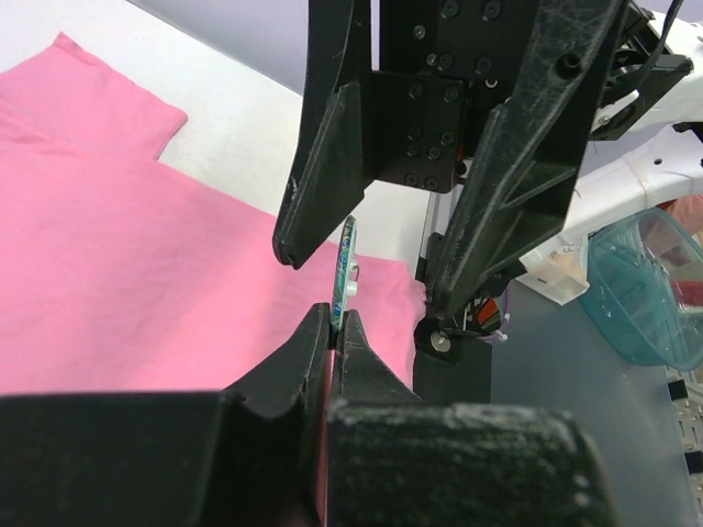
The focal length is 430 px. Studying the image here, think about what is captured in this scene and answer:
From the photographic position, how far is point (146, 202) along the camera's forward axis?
0.483 m

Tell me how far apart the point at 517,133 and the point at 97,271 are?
42.5 cm

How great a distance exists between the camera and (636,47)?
0.247 meters

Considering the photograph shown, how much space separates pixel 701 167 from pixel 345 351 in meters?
0.449

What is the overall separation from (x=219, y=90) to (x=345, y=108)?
53.8 cm

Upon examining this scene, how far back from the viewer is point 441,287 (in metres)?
0.127

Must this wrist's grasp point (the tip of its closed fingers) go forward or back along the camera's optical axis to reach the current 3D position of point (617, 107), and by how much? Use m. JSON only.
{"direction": "forward", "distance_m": 0.093}

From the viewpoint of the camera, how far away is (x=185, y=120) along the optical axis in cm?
56.3

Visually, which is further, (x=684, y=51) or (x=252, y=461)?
(x=684, y=51)

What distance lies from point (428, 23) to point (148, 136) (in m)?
0.463

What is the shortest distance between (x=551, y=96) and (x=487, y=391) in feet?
1.635

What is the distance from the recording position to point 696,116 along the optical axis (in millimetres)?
315

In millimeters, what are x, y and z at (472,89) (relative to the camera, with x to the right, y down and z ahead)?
(48, -70, 167)

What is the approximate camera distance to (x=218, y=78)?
0.633 metres

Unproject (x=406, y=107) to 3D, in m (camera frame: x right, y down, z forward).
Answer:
(0.024, -0.068, 0.180)

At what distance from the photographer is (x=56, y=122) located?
483 millimetres

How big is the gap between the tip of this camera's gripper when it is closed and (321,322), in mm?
25

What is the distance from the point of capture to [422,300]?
0.564 metres

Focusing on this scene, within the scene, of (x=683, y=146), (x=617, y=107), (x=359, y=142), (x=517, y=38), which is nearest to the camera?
(x=517, y=38)

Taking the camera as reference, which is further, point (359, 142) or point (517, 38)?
point (359, 142)

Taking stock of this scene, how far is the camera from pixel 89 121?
502 millimetres

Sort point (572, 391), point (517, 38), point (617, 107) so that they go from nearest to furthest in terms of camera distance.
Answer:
point (517, 38), point (617, 107), point (572, 391)

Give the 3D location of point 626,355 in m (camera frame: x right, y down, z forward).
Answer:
(0.453, 0.142, 0.698)

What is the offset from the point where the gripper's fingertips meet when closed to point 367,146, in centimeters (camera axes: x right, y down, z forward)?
(1.3, -7.0, 3.7)

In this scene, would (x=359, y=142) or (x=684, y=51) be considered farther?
(x=684, y=51)

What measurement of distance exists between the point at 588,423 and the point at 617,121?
50.6 centimetres

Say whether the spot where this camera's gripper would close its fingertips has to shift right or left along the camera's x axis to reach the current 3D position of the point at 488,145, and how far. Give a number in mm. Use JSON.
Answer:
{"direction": "right", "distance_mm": 47}
